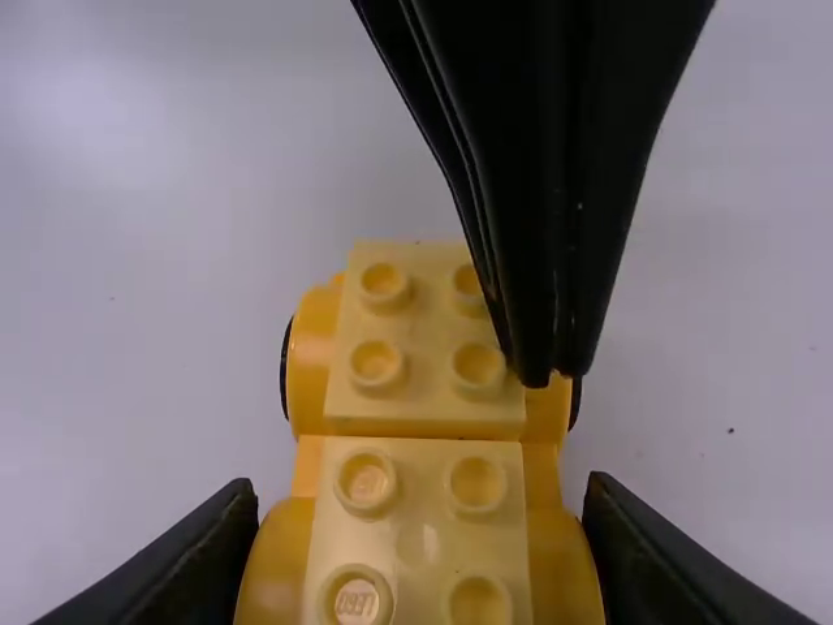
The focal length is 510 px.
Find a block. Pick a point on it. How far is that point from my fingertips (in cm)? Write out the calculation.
Where the fingertips would meet: pixel (421, 505), depth ≈ 9.5 cm
Block: pixel (418, 543), depth ≈ 7.1 cm
Ahead = object depth - fingertip depth = 7.1 - 9.5 = -2.4 cm
Right of the fingertips ≈ -0.1 cm
Down from the fingertips ≈ -0.4 cm
Distance = √(ahead² + right² + down²) = √((-2.4)² + (-0.1)² + (-0.4)²) = 2.4 cm
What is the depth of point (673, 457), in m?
0.115
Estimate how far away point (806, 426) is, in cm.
11.8
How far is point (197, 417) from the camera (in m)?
0.125
